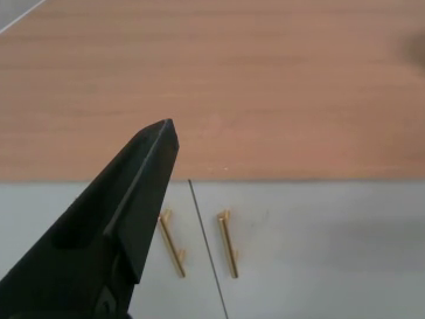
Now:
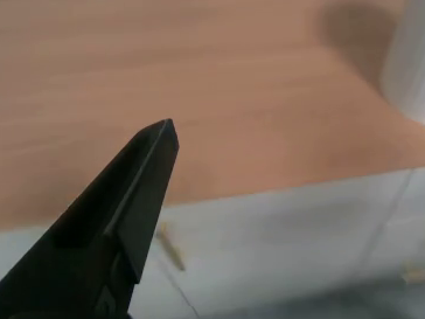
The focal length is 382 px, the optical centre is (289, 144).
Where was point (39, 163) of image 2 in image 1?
[122, 127]
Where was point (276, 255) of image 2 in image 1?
[333, 289]
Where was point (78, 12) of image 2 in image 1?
[181, 26]
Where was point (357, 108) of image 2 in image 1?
out of view
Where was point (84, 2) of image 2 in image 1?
[188, 21]
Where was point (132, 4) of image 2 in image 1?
[228, 24]
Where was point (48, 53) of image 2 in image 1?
[150, 51]
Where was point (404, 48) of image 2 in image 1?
out of view
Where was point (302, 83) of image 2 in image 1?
[383, 89]
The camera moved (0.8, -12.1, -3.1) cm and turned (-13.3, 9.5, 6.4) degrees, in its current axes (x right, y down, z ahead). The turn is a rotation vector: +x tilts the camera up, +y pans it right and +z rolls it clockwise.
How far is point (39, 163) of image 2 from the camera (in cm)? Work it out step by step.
Same point in image 1: (122, 127)
Lens distortion: small
Without the rotation = (122, 127) rotated by (13.3, -9.5, -6.4) degrees = (26, 55)
Shift in y = 55 − 163 = -108 px
Pixels from centre = 55 − 144 = -89 px
Depth = (focal length × move down − pixels from centre × move ahead) / shift = (382 × (-12.1) − (-89) × (-3.1)) / (-108) = (-4622.2 − 275.9) / (-108) = -4898.1 / (-108) = 45.4 cm
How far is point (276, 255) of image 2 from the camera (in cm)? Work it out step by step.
Same point in image 1: (333, 289)
Lens distortion: small
Without the rotation = (333, 289) rotated by (13.3, -9.5, -6.4) degrees = (279, 192)
Shift in y = 192 − 255 = -63 px
Pixels from centre = 192 − 144 = 48 px
Depth = (focal length × move down − pixels from centre × move ahead) / shift = (382 × (-12.1) − 48 × (-3.1)) / (-63) = (-4622.2 − (-148.8)) / (-63) = -4473.4 / (-63) = 71.0 cm
